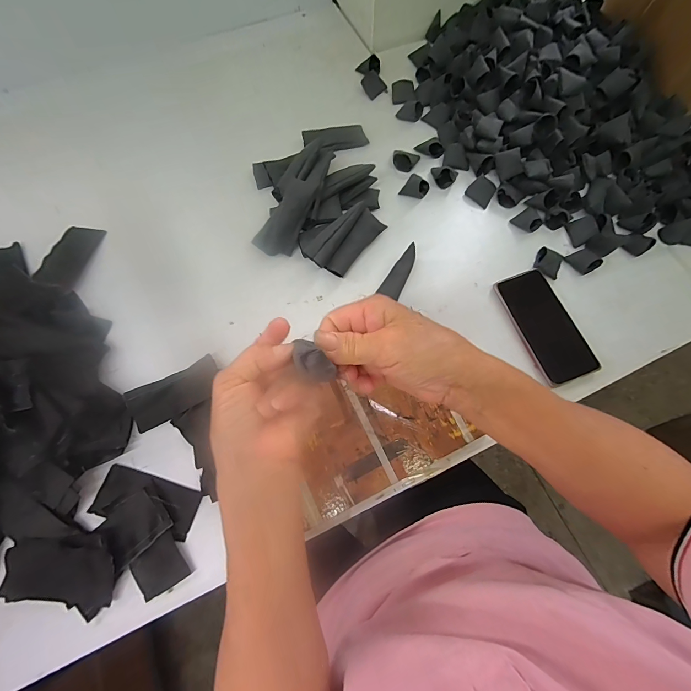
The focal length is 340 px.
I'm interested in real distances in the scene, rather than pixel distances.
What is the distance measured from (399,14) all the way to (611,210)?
1.655 ft

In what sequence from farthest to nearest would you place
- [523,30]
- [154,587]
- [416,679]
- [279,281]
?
[523,30] → [279,281] → [154,587] → [416,679]

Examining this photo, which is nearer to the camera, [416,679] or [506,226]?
[416,679]

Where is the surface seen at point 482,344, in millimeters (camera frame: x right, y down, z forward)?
(191, -2, 475)

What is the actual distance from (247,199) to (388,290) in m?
0.272

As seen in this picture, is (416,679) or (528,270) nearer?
(416,679)

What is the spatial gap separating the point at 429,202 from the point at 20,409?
0.582m

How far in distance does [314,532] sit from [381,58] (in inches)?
31.43

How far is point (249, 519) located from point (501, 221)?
54.1 centimetres

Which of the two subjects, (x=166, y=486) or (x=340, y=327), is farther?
(x=166, y=486)

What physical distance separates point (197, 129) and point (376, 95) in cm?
32.5

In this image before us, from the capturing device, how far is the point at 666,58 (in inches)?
24.04

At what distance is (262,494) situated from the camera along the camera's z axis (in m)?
0.213

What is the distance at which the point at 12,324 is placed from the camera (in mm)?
412

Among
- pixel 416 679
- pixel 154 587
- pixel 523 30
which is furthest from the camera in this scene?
pixel 523 30

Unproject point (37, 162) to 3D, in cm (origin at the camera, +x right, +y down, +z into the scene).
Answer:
(-55.2, -32.8, 61.0)

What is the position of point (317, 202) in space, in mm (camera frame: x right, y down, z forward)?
(-40, -207, 493)

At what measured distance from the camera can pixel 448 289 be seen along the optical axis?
49.9cm

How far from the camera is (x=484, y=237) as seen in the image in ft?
1.735

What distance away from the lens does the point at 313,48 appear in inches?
25.65

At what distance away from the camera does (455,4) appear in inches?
25.41

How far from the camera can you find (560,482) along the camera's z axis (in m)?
0.265

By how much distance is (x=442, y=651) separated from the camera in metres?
0.238
